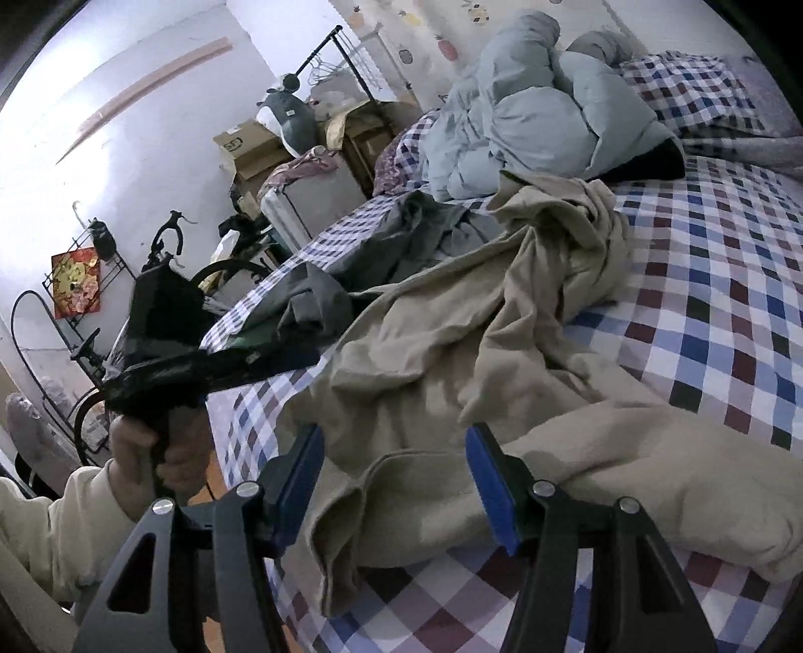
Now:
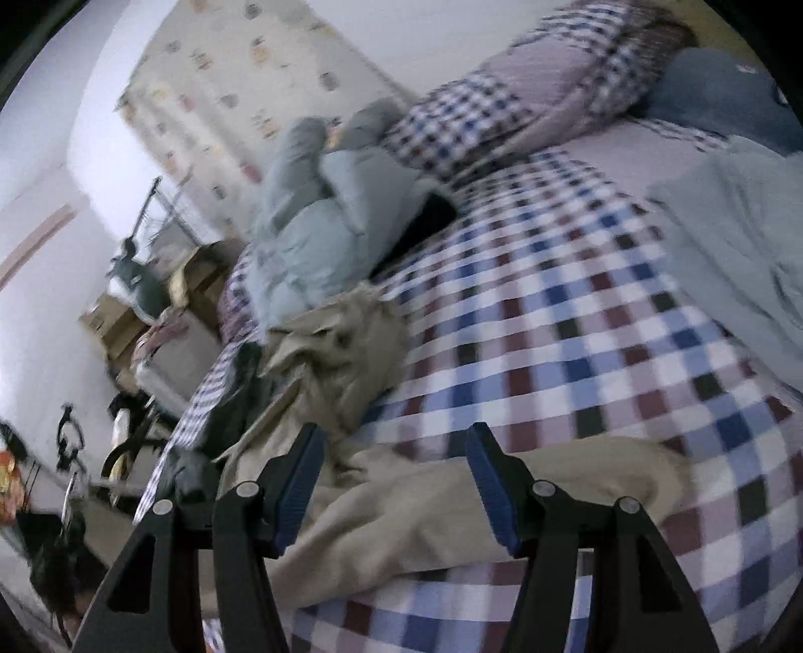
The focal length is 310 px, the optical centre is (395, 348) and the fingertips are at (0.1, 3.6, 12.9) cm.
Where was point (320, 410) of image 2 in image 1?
[542, 283]
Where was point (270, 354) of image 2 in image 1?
[503, 196]
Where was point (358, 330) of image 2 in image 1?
[604, 222]
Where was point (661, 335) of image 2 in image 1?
out of view
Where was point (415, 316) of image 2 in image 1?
[639, 244]
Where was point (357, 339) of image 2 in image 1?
[604, 230]
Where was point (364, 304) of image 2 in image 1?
[606, 201]
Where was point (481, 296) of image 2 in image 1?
[710, 262]
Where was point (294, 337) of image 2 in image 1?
[539, 191]
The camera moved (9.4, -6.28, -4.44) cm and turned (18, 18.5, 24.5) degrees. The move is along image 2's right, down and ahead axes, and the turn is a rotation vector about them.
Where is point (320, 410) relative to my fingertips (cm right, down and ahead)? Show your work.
In image 1: (542, 283)
Lens distortion: too large to triangulate
Depth ~ 28.0 cm
Right of the camera ~ -7.0 cm
Down from the camera ~ 5.8 cm
From the fingertips = (right, down, depth) - fingertips = (-7.0, 5.8, 28.0) - (0.1, 3.6, 12.9) = (-7.1, 2.2, 15.1) cm
Would closing now pinch that exact spot? no
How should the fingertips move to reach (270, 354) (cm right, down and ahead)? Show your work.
In image 1: (503, 196)
Lens distortion: too large to triangulate
Depth ~ 29.5 cm
Right of the camera ~ -12.6 cm
Down from the camera ~ 0.6 cm
From the fingertips = (right, down, depth) - fingertips = (-12.6, 0.6, 29.5) - (0.1, 3.6, 12.9) = (-12.7, -3.0, 16.6) cm
Would closing now pinch that exact spot? no
